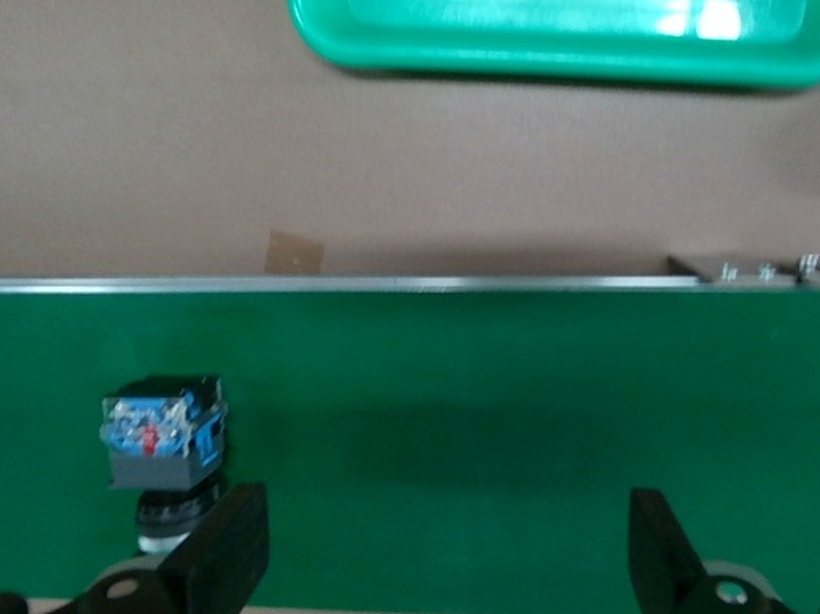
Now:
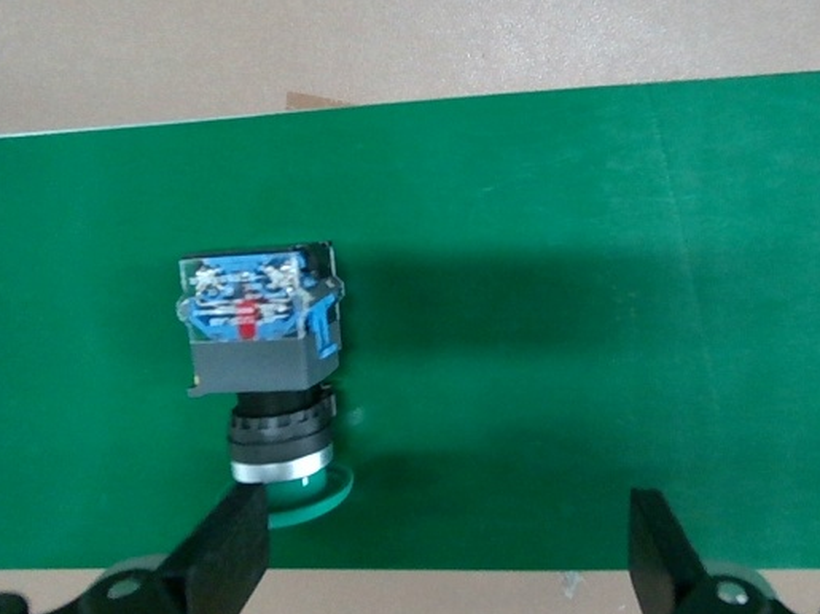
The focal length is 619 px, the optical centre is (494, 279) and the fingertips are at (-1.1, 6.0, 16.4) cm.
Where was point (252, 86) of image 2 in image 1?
[242, 224]
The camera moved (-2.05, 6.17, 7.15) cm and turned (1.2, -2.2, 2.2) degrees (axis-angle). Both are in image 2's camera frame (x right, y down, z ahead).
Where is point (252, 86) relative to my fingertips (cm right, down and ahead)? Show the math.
Match in image 1: (242, 224)
Lens distortion: small
With the camera's turn undone = (242, 224) rotated by (-1.2, 2.2, -2.2) degrees = (268, 247)
Disparity in y = 247 - 86 = 161 px
Pixels from centre = 247 - 279 = -32 px
Depth = (focal length * move down - pixels from centre * move ahead) / disparity = (619 * 6.17 - (-32) * 7.15) / 161 = (3819.23 - (-228.8)) / 161 = 4048.03 / 161 = 25.1 cm
Right of the camera: about -10.0 cm
Down from the camera: about -7.9 cm
From the fingertips = (right, down, depth) - fingertips = (-10.0, -7.9, 25.1) - (-1.1, 6.0, 16.4) = (-8.9, -13.9, 8.7) cm
Would the fingertips close on that exact spot? no
